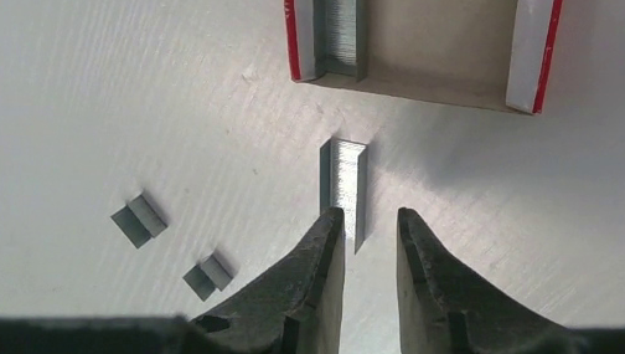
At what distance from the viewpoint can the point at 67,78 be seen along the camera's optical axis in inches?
8.02

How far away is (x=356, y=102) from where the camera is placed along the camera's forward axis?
155 millimetres

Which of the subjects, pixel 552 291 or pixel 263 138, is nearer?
pixel 552 291

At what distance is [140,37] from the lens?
0.590ft

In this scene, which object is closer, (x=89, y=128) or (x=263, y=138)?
(x=263, y=138)

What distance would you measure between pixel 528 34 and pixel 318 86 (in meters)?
0.064

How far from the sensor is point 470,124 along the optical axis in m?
0.142

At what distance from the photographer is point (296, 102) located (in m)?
0.164

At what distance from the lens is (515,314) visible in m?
0.074

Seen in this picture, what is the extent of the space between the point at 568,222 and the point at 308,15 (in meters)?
0.091

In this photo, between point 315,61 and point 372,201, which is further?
point 372,201

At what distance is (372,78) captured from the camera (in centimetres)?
14.8

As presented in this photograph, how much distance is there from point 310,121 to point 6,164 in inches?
6.02

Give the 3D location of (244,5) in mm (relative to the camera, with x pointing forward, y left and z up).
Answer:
(157, 19, 50)

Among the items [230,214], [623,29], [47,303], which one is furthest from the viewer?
[47,303]

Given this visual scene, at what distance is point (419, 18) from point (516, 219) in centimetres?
6.3

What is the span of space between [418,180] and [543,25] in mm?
60

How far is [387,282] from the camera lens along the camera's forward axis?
0.180 m

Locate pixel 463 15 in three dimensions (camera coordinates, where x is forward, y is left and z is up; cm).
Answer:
(12.9, -3.8, 4.1)

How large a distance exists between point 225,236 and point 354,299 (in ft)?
0.176

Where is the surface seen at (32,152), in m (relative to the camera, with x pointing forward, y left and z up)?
(0.233, 0.114, 0.011)

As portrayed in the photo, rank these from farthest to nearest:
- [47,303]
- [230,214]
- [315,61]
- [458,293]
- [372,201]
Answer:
[47,303] → [230,214] → [372,201] → [315,61] → [458,293]

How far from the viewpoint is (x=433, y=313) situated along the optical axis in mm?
77
